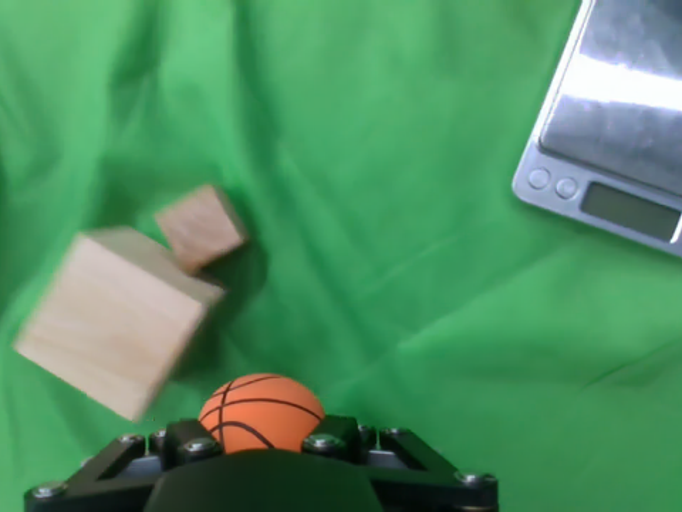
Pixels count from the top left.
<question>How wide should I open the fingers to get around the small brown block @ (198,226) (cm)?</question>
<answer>Approximately 3.2 cm.</answer>
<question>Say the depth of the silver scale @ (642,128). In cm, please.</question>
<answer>The depth is 28.2 cm.</answer>
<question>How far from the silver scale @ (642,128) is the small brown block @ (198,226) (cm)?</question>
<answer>About 20.0 cm.</answer>
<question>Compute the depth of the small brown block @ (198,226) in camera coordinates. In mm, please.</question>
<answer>Somewhere near 289 mm.</answer>
